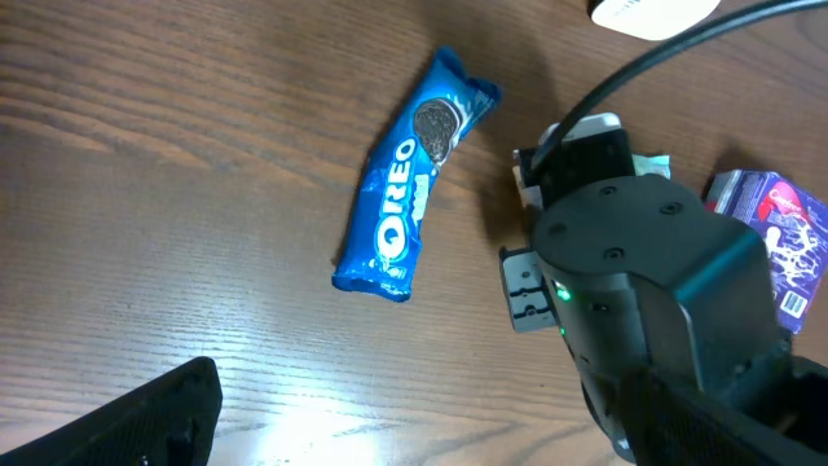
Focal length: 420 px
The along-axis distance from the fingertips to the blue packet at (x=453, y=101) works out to 9.5 inches.
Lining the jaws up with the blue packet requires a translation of 1.0 inches to the right and 1.0 inches up.
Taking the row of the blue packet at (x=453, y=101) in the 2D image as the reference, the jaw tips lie below it.
